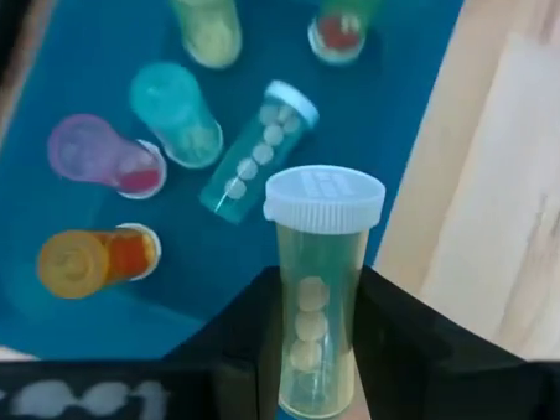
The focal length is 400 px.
The white cap seen at (325,195) has a depth from the camera of 8.8 centimetres.
Point (512,22) sits 21.0 centimetres from the camera.
Of point (47,229) and the pale yellow pill bottle seen at (316,296), the camera is farther from point (47,229).
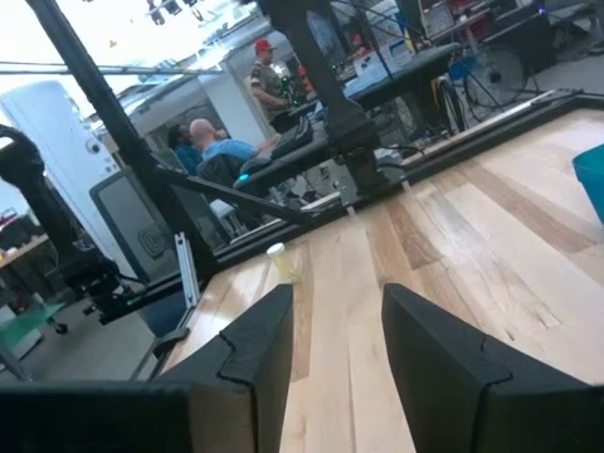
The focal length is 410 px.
The table seen at (475,271) has a depth from the camera of 42.3 centimetres.
Point (157,320) sits 84.2 centimetres from the camera.
Of point (160,169) and point (500,290), the camera is farther from point (160,169).
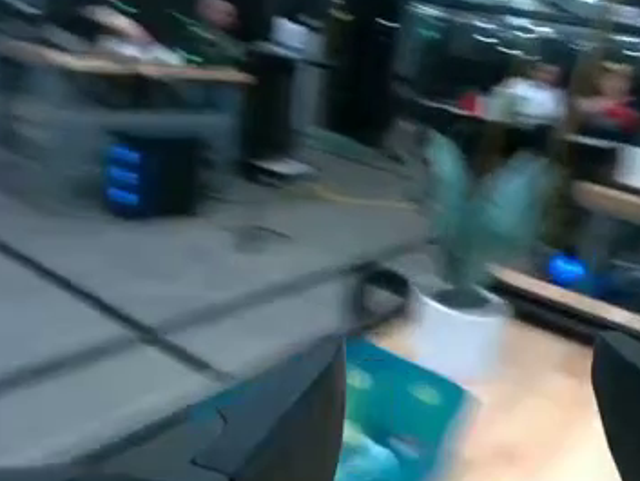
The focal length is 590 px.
The basket seen at (381,425) has a depth from the camera of 50.7 centimetres.
Point (296,173) sits 512.6 centimetres from the camera.
Of point (582,398) and point (272,403), the camera is farther from point (582,398).
